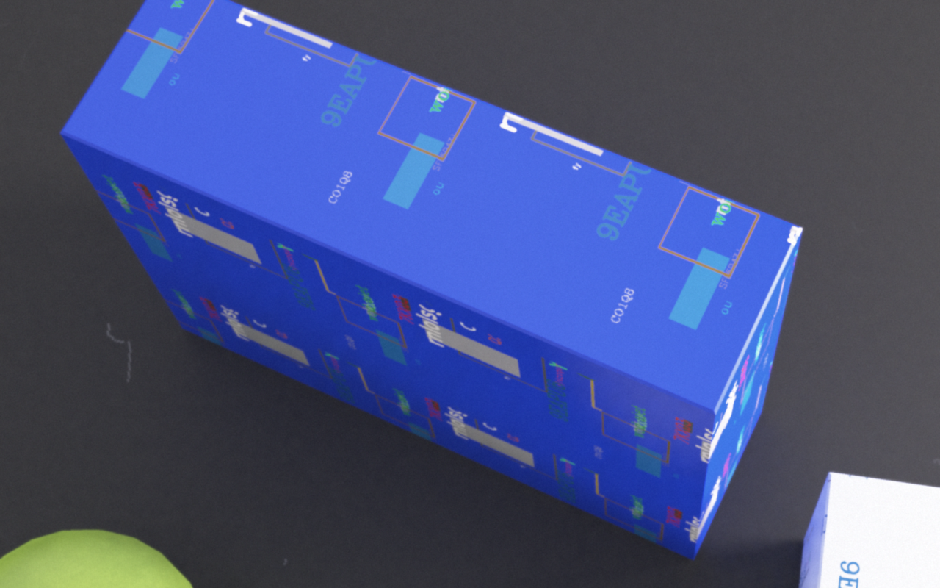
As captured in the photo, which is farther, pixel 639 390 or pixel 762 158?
pixel 762 158

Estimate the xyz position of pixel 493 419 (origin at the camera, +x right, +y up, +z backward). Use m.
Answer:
(0.008, -0.040, -0.547)

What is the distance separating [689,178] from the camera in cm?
64.2

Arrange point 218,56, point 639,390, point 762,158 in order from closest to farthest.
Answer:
point 639,390 < point 218,56 < point 762,158

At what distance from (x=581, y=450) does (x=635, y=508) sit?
42mm

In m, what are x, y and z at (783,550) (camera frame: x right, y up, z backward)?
(0.107, -0.087, -0.585)

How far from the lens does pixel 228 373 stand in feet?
2.056

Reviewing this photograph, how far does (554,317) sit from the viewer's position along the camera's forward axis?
460mm

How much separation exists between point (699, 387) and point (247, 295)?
0.558ft

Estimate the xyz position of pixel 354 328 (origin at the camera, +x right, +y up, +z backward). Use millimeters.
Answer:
(-36, -11, -530)

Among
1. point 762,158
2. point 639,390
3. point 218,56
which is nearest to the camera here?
point 639,390

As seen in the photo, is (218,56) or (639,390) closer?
(639,390)

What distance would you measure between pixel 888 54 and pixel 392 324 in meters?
0.255

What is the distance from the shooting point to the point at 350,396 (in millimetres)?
607

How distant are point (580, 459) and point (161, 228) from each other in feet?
0.491

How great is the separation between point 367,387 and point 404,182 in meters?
0.124

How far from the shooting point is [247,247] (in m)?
0.508

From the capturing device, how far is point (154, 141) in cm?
49.2

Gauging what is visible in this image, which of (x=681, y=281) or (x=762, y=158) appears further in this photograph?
(x=762, y=158)

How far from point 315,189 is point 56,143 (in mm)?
225

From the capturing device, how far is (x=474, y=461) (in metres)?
0.606

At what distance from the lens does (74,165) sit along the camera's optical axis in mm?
666

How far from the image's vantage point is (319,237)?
47.5cm
